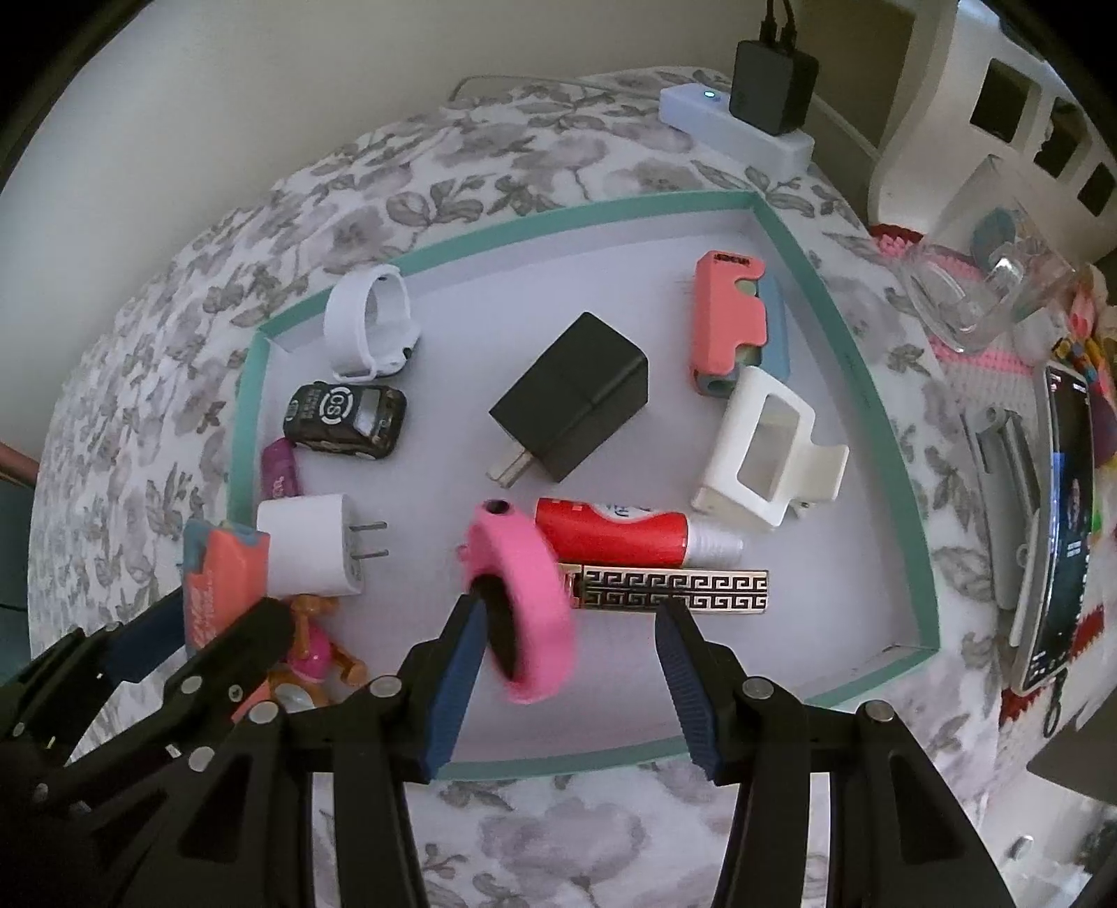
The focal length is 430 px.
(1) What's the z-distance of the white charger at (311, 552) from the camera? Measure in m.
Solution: 0.146
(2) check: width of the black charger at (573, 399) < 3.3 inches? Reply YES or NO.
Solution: YES.
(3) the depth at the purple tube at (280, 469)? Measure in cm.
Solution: 18.3
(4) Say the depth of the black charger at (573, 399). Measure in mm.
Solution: 137
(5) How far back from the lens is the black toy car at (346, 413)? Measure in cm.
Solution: 16.2
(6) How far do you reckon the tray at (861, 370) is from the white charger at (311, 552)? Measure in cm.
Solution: 23.2
